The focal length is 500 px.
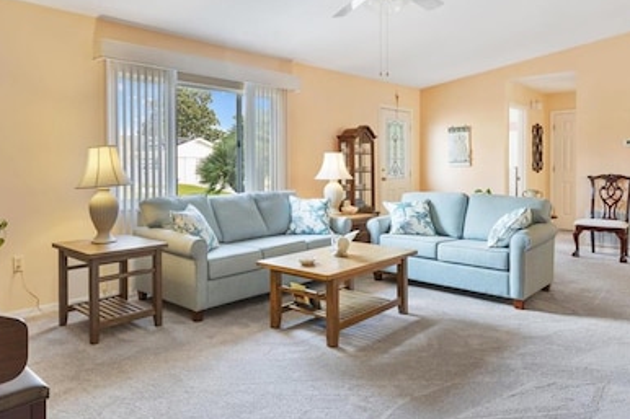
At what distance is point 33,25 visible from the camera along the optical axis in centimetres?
345

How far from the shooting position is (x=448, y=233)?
17.2 feet

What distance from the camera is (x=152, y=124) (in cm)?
433

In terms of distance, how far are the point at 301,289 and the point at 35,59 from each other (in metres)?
2.67

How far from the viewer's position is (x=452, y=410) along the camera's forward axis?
2.58 m

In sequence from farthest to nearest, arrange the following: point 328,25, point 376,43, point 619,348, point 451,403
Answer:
point 376,43 → point 328,25 → point 619,348 → point 451,403

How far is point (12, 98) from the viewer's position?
3.39 metres

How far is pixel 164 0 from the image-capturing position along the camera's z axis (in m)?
3.71

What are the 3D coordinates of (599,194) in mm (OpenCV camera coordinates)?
(3599, -229, 7144)

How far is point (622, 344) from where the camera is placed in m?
3.59

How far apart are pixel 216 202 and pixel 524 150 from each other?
242 inches

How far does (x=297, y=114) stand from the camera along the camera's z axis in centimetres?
606

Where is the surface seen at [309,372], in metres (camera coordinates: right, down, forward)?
(-0.05, 0.91, 2.91)

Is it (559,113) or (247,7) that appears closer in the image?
(247,7)

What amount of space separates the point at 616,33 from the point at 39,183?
6.94 m

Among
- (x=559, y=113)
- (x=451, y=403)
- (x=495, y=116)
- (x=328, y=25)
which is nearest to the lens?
(x=451, y=403)

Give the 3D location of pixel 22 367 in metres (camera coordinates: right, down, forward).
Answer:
(-0.70, 0.38, 1.12)

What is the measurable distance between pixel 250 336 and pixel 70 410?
134 cm

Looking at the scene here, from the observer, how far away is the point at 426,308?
4253 millimetres

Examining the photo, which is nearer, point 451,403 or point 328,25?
point 451,403

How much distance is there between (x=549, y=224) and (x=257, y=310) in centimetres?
277

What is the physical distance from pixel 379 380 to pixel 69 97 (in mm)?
3077

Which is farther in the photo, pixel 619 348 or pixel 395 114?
pixel 395 114
